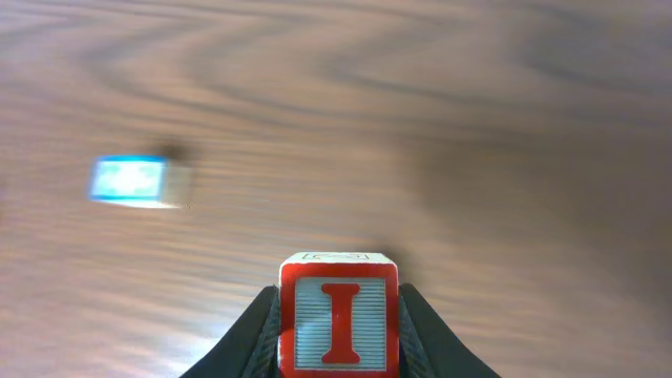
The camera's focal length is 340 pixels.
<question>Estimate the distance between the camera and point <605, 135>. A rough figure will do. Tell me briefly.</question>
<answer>Maybe 21 centimetres.</answer>
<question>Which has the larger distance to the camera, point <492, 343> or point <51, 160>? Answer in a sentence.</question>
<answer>The more distant is point <51, 160>.</answer>
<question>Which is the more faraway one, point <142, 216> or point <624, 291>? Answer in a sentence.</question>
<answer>Point <142, 216> is deeper.</answer>
